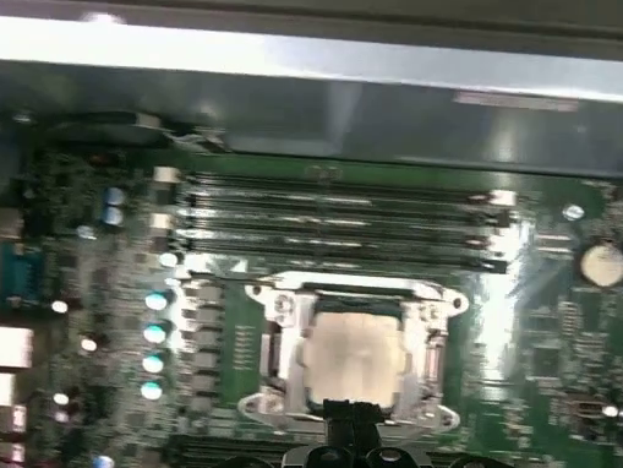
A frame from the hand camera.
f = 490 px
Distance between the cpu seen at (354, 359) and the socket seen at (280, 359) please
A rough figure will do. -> 0.03 m
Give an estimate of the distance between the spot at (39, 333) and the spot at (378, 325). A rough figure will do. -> 0.15 m
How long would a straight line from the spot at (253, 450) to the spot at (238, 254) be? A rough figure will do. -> 0.09 m
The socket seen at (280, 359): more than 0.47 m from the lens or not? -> no
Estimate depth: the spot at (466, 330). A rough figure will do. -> 0.23 m
